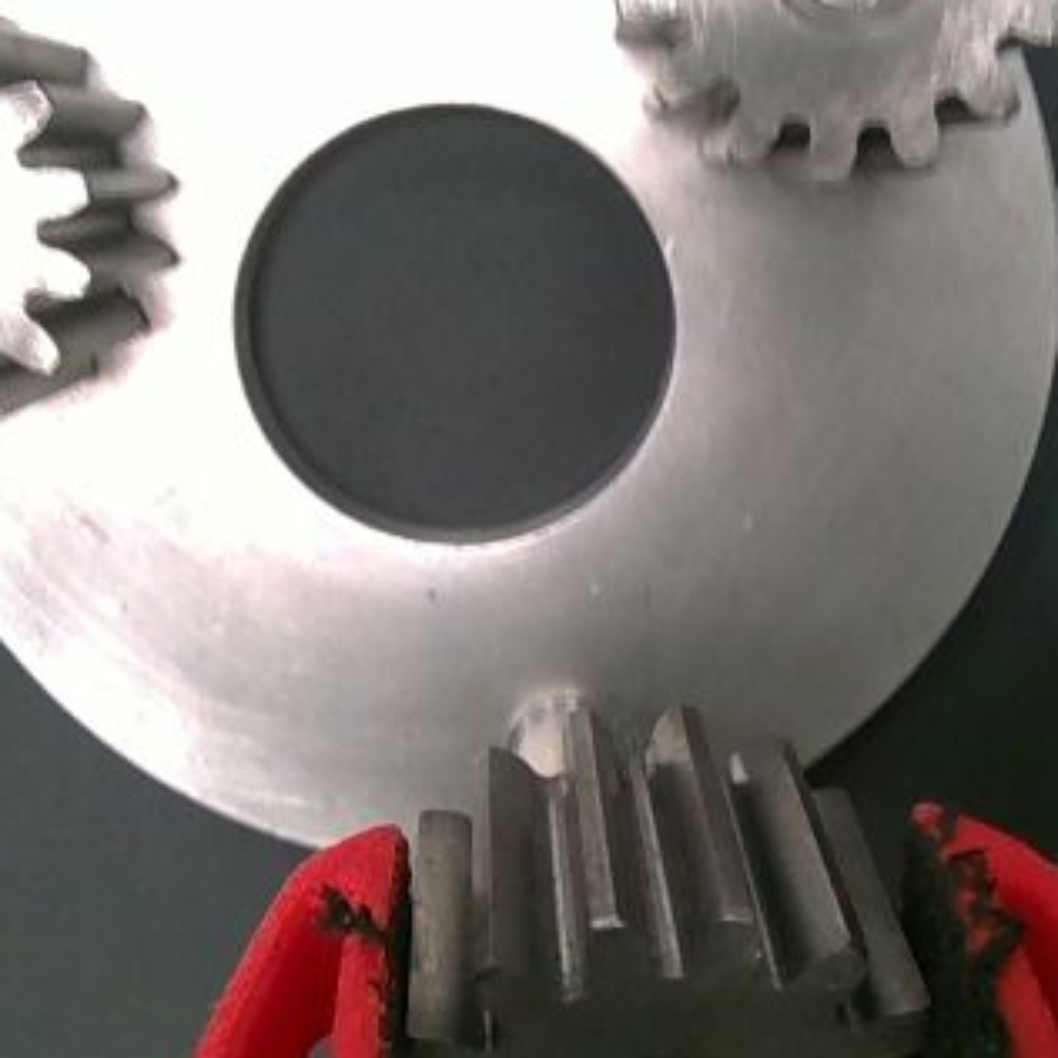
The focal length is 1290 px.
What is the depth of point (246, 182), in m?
0.14
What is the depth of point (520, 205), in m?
0.15
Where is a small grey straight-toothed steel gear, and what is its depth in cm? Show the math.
Location: (667, 989)
Edge pixels: (410, 1001), (925, 1001)
Span in the image = 925 − 410 = 515 px
True span ≈ 3.3 cm
Depth = focal length × true span ÷ span in the image = 1290 × 3.3 ÷ 515 = 8.3 cm
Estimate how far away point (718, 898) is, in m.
0.08
